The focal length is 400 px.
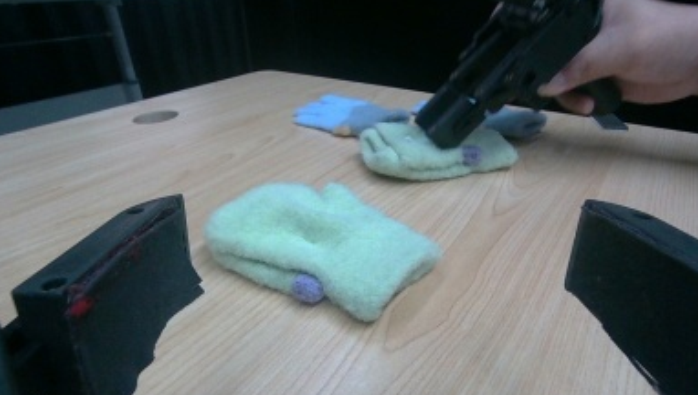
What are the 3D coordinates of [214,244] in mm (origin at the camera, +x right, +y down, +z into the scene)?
(-69, 24, 203)

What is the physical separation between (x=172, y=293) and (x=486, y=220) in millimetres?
207

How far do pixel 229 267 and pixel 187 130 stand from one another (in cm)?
24.9

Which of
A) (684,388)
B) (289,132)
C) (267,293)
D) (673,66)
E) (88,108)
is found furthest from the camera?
(88,108)

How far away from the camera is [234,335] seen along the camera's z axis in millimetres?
173

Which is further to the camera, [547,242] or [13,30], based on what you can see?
[13,30]

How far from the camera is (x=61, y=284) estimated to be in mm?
60

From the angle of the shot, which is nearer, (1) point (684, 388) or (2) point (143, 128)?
(1) point (684, 388)

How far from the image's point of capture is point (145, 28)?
1749mm

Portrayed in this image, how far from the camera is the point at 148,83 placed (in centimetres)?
189.1

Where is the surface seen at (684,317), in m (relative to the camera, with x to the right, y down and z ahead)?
(0.055, 0.020, 0.066)

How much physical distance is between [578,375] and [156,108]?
49.8 centimetres

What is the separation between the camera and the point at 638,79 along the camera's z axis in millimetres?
278

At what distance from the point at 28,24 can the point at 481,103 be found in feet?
6.213

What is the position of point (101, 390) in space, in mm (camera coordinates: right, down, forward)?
(-41, 32, 64)

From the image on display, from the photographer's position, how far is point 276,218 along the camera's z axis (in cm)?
21.4

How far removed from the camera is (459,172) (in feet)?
0.982

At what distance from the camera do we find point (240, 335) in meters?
0.173

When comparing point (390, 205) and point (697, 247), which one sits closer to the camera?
point (697, 247)

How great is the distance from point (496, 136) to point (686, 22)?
132 mm

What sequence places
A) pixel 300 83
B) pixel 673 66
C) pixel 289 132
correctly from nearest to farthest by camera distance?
pixel 673 66
pixel 289 132
pixel 300 83

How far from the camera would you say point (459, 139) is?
0.294 m

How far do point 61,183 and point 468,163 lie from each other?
0.318m
